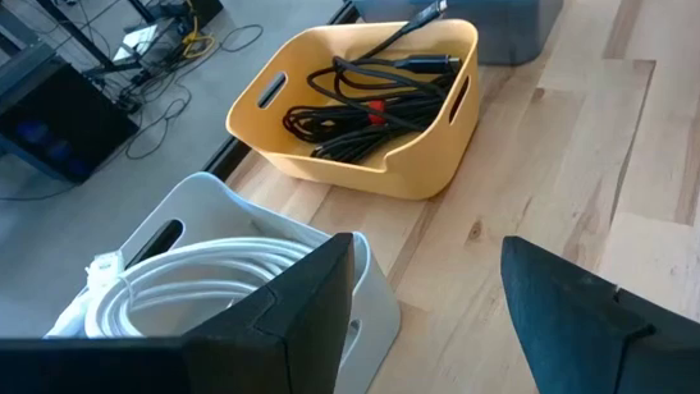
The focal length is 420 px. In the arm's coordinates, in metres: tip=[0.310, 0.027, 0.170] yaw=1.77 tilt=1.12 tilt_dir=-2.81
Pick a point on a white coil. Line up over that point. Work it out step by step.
White coil: at (196, 271)
Spot straight below the gripper: below the image
Gap right in the image ≈ -0.205 m
Gap up in the image ≈ 0.108 m
Image right, in the arm's axes = (cos(yaw), sin(yaw)) = (cos(1.77), sin(1.77)) = (-0.198, 0.980)
Image up, in the arm's axes = (-sin(yaw), cos(yaw)) = (-0.980, -0.198)
Move = gap right * image right + gap up * image up = -0.205 * (-0.198, 0.980) + 0.108 * (-0.980, -0.198) = (-0.065, -0.222) m
New position = tip + move = (0.310, 0.027) + (-0.065, -0.222) = (0.245, -0.195) m
Length of the move = sqrt((-0.065)^2 + (-0.222)^2) = 0.231 m
Lined up already (within 0.02 m)? 0.231 >= 0.02, so no
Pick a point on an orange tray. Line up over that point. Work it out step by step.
Orange tray: at (360, 113)
Spot straight below the gripper: below the image
Gap right in the image ≈ -0.078 m
Gap up in the image ≈ 0.259 m
Image right, in the arm's axes = (cos(yaw), sin(yaw)) = (cos(1.77), sin(1.77)) = (-0.198, 0.980)
Image up, in the arm's axes = (-sin(yaw), cos(yaw)) = (-0.980, -0.198)
Move = gap right * image right + gap up * image up = -0.078 * (-0.198, 0.980) + 0.259 * (-0.980, -0.198) = (-0.238, -0.128) m
New position = tip + move = (0.310, 0.027) + (-0.238, -0.128) = (0.072, -0.101) m
Length of the move = sqrt((-0.238)^2 + (-0.128)^2) = 0.270 m
Lined up already (within 0.02 m)? 0.270 >= 0.02, so no
